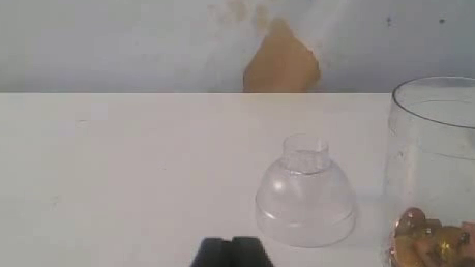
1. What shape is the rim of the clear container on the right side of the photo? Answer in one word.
Round
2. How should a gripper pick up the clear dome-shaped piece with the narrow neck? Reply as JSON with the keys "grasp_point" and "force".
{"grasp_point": "the narrow neck at the top", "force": "gentle"}
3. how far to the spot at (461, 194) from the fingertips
roughly 174 mm
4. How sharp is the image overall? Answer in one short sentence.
The image is somewhat soft and low in detail, but the main objects are still easy to make out.
